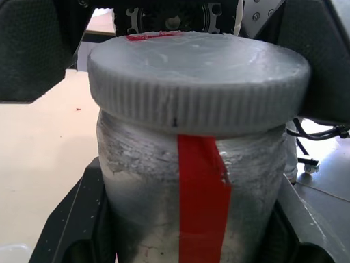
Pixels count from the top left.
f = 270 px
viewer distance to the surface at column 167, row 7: 11.1 cm
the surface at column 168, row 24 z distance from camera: 11.9 cm
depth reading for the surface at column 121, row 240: 6.6 cm
